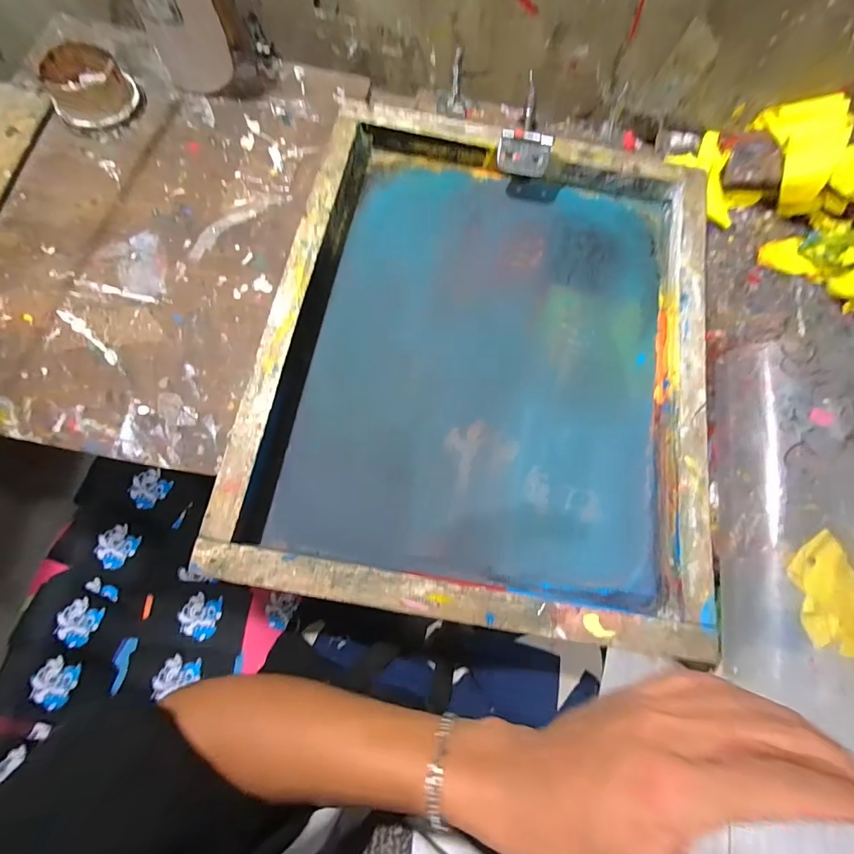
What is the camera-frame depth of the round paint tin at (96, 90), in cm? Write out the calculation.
Edge pixels: (41, 84), (137, 84)
Real span parallel to the image plane ≈ 11.9 cm
Span in the image = 137 - 41 = 96 px
Focal length ≈ 420 px
Distance from the camera = focal length × real span / span in the image = 420 × 11.9 / 96 = 52.1 cm
